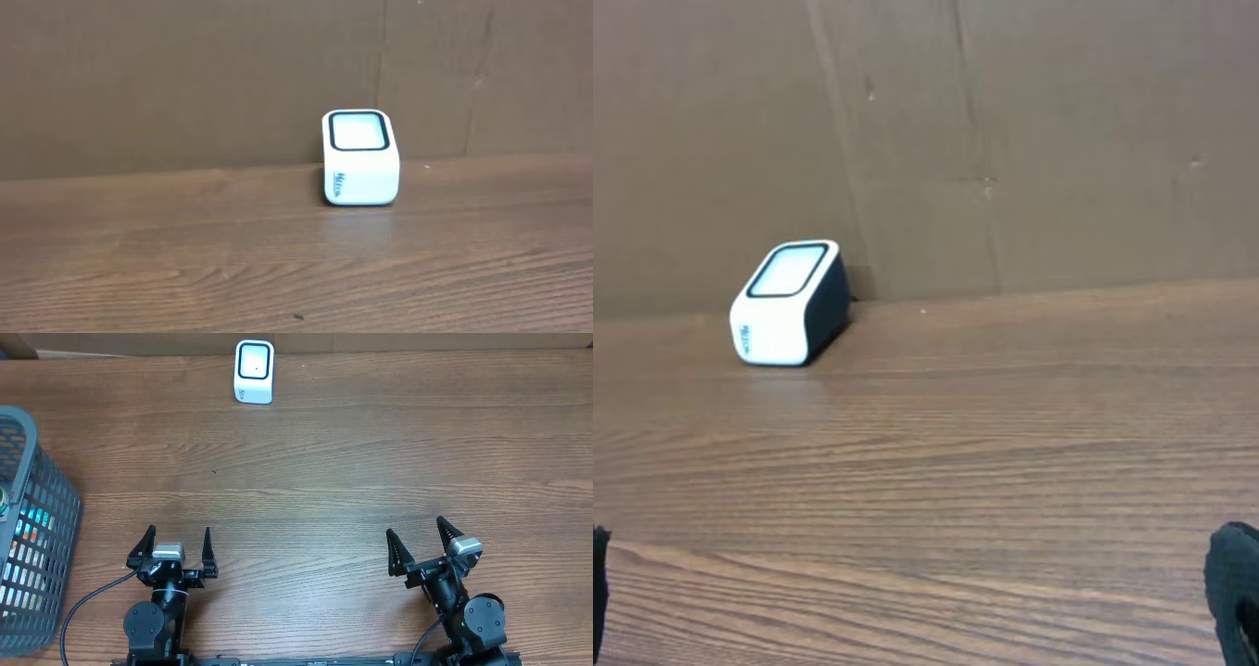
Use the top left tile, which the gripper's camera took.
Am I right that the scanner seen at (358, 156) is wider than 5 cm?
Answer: yes
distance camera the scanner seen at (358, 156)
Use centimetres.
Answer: 48.2
